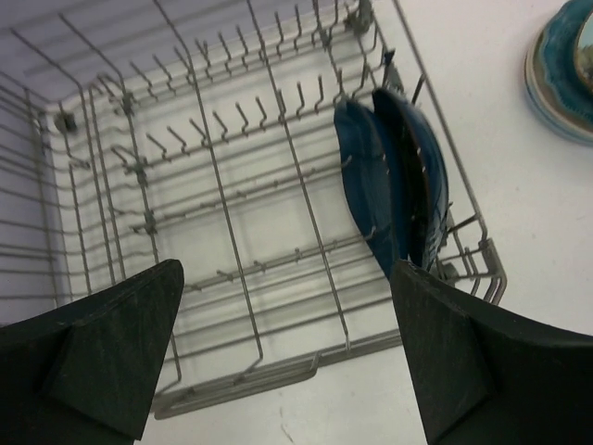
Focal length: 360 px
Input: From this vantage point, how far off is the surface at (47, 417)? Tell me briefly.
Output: Close to 73 mm.
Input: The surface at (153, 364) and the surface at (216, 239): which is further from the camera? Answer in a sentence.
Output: I think the surface at (216, 239).
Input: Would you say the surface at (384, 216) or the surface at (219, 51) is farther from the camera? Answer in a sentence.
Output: I'd go with the surface at (219, 51).
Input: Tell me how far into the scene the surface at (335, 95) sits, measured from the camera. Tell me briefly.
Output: Estimated at 498 mm.
